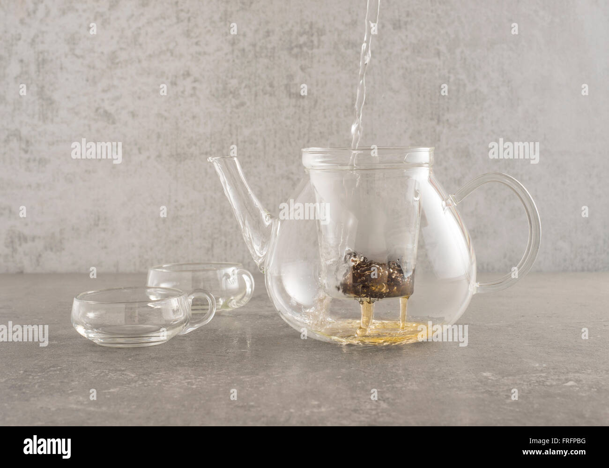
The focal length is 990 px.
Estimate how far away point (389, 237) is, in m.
0.683
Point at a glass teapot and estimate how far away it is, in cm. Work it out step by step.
Pixel: (369, 244)
Edges: (243, 230), (530, 264)
Size in the image = √((530 - 243)² + (264 - 230)²) = 289 px
True size ≈ 20.4 cm
Depth = focal length · true size / size in the image = 990 · 20.4 / 289 = 69.9 cm
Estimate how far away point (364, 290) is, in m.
0.680
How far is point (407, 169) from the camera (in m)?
0.693
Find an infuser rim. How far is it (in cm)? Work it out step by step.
Pixel: (369, 148)
Edges: (301, 150), (434, 147)
Size in the image = √((434 - 301)² + (150 - 147)²) = 133 px
True size ≈ 9.3 cm
Depth = focal length · true size / size in the image = 990 · 9.3 / 133 = 69.2 cm
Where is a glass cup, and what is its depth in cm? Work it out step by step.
Pixel: (137, 314)
Edges: (72, 318), (214, 311)
Size in the image = √((214 - 72)² + (318 - 311)²) = 142 px
True size ≈ 10.2 cm
Depth = focal length · true size / size in the image = 990 · 10.2 / 142 = 71.1 cm
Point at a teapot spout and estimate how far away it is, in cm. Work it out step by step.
Pixel: (246, 207)
Edges: (223, 156), (263, 272)
Size in the image = √((263 - 223)² + (272 - 156)²) = 123 px
True size ≈ 9.4 cm
Depth = focal length · true size / size in the image = 990 · 9.4 / 123 = 75.7 cm
